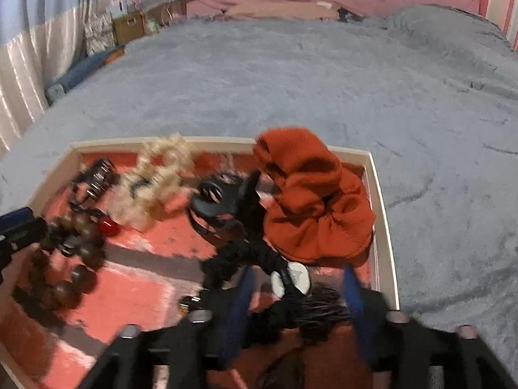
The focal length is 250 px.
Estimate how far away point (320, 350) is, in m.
0.122
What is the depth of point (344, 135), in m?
0.257
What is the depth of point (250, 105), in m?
0.292
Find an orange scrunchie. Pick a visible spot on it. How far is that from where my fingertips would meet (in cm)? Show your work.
Where the fingertips would meet: pixel (298, 277), depth ~ 12.9 cm
Orange scrunchie: pixel (321, 214), depth ~ 15.0 cm
Ahead = object depth - fingertip depth = 15.0 - 12.9 = 2.1 cm
Right of the fingertips ~ 1.4 cm
Down from the fingertips ~ -3.4 cm
Distance = sqrt(ahead**2 + right**2 + down**2) = sqrt(2.1**2 + 1.4**2 + (-3.4)**2) = 4.2 cm
